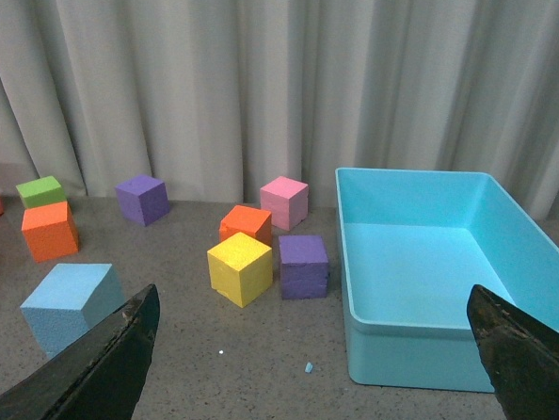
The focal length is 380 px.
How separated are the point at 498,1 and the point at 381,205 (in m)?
0.357

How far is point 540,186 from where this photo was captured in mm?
686

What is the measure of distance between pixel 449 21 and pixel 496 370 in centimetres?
60.1

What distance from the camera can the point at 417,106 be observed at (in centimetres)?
64.4

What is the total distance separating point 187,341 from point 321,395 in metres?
0.162

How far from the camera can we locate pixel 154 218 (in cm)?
66.0

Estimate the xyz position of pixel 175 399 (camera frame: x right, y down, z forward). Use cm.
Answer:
(-10.3, 18.7, 36.6)

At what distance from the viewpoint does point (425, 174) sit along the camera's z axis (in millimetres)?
607

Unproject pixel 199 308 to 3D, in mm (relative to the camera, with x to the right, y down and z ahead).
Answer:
(-101, 125, 475)

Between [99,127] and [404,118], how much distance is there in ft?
1.735

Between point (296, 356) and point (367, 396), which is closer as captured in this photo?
point (367, 396)

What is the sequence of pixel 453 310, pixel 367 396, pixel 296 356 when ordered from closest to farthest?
pixel 367 396, pixel 296 356, pixel 453 310

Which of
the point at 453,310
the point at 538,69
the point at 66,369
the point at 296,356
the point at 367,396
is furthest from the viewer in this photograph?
the point at 538,69

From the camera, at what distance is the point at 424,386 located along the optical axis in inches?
14.67

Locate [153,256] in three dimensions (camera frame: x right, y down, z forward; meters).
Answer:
(-0.192, 0.071, 0.569)

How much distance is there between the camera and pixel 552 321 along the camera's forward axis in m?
0.408

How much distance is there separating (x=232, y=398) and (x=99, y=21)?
54.6cm

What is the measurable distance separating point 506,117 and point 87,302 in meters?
0.673

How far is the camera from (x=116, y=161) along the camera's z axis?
2.202 feet

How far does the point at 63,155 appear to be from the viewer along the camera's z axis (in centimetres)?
67.9

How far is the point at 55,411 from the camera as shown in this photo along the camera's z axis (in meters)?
0.060

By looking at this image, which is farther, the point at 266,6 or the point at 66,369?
the point at 266,6

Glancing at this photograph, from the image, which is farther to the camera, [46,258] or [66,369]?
[46,258]
